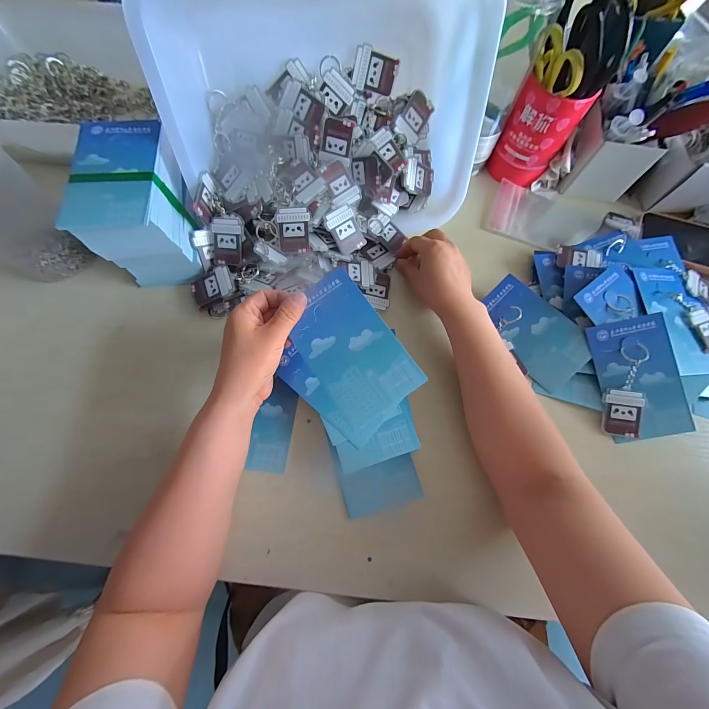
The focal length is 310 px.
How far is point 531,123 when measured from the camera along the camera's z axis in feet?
1.30

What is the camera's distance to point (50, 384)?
32.3 cm

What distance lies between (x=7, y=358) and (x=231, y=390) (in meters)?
0.29

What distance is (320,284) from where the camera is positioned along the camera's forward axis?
30.0cm

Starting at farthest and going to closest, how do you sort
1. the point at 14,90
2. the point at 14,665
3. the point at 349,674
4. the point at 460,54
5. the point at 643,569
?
the point at 14,665, the point at 14,90, the point at 460,54, the point at 643,569, the point at 349,674

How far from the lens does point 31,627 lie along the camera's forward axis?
0.54 m

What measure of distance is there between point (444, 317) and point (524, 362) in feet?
0.40

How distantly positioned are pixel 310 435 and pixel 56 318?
33.1cm

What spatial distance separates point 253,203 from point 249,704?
0.43 metres

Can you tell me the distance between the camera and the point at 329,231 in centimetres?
37.3

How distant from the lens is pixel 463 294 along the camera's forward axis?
33.8 cm

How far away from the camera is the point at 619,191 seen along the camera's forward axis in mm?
457

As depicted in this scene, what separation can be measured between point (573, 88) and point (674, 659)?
49.7cm

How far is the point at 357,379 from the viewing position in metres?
0.28

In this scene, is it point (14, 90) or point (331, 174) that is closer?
point (331, 174)

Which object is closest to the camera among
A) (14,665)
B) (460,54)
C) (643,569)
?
(643,569)

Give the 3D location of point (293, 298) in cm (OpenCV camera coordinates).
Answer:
(-5.5, -5.1, 28.4)

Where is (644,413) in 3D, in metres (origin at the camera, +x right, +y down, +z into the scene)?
(0.321, 0.065, 0.347)

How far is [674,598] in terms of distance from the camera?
0.21 metres

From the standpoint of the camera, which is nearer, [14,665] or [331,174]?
[331,174]

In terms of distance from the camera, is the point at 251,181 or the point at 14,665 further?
the point at 14,665

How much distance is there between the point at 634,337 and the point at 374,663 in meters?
0.40

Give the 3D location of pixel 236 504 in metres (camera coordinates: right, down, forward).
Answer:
(-0.119, 0.151, 0.315)
